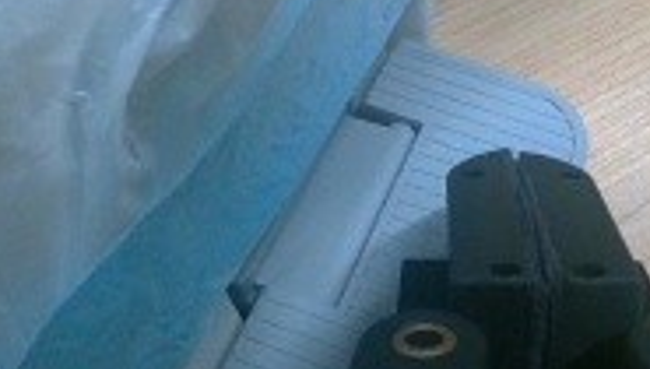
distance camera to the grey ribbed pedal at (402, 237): 0.102 m.
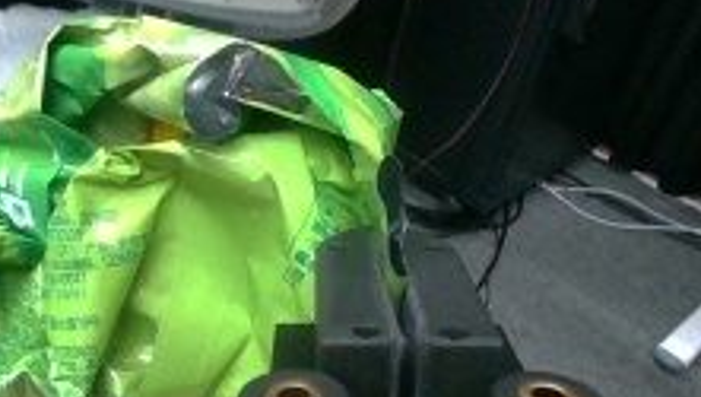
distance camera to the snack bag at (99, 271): 0.100 m.
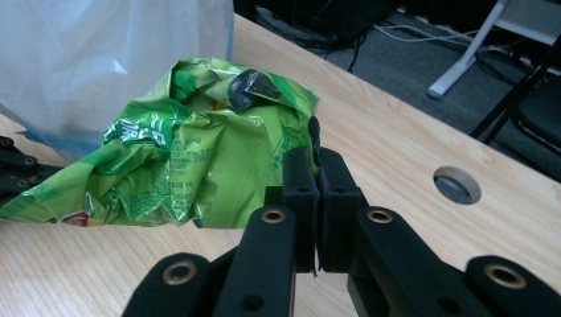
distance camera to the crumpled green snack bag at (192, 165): 0.104 m.
